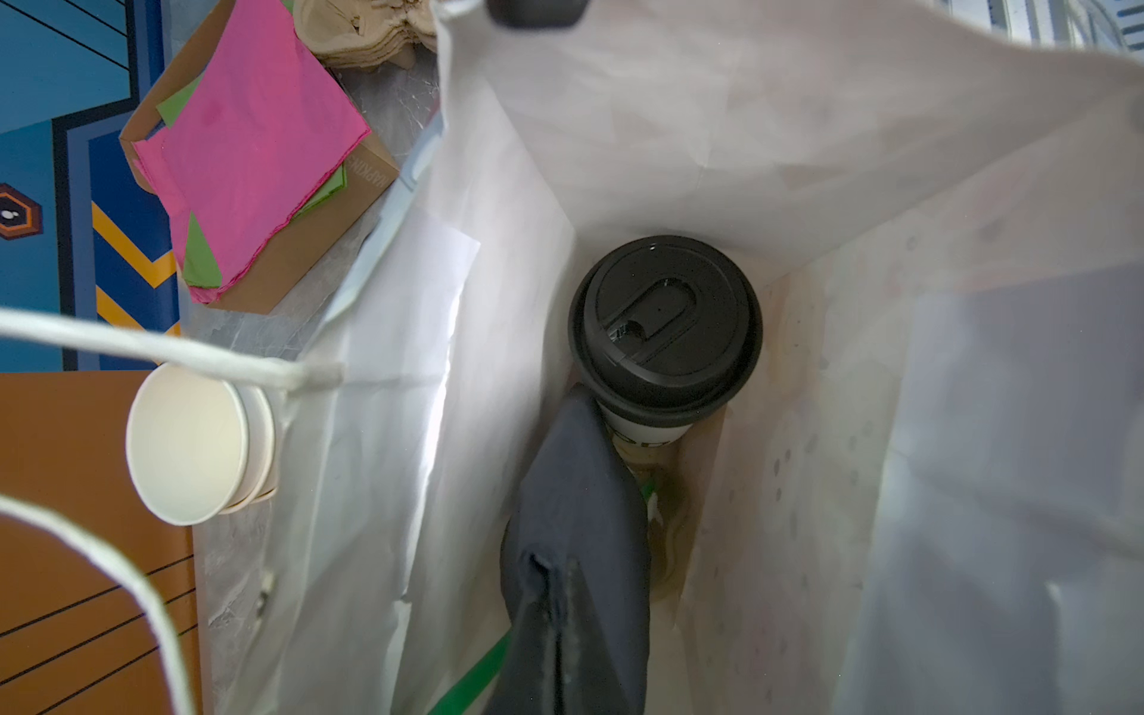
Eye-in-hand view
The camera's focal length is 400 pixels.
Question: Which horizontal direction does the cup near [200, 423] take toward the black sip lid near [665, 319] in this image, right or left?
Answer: right

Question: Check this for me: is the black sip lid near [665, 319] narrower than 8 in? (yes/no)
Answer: yes

